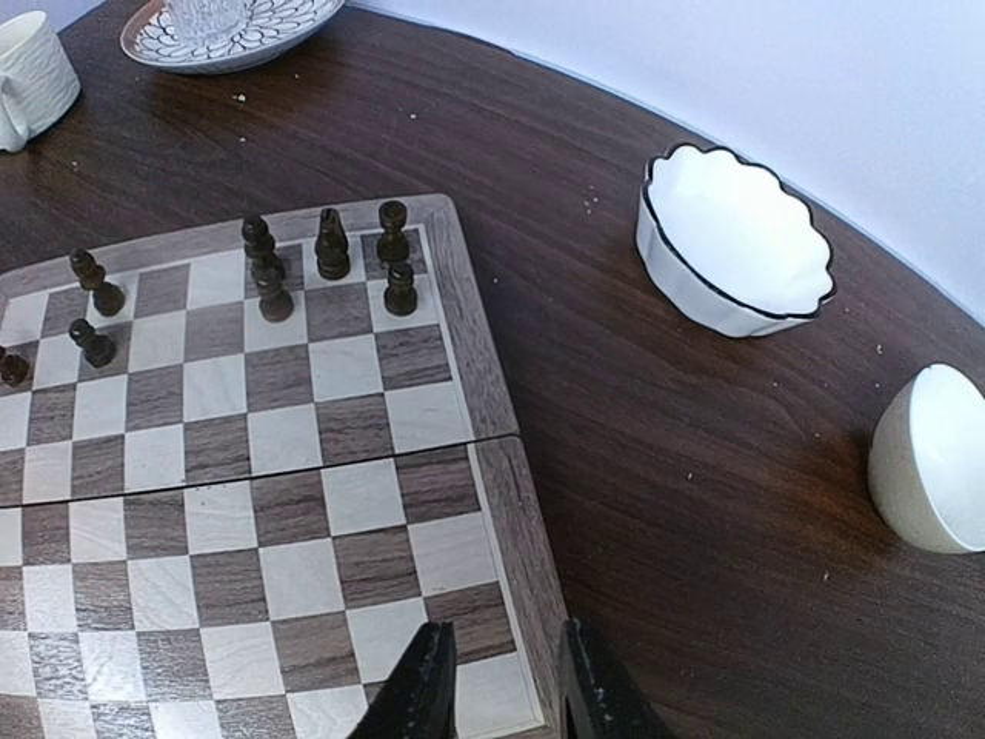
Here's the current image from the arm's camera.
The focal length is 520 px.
- the dark pawn seen at x=108, y=296 gripper-relative location: left 19.5 cm, up 3.5 cm, forward 13.9 cm
- remaining stroke from the fingertips to the small white bowl seen at x=928, y=442: 15.9 cm
- the small white bowl seen at x=928, y=442 L/R of the jaws: right
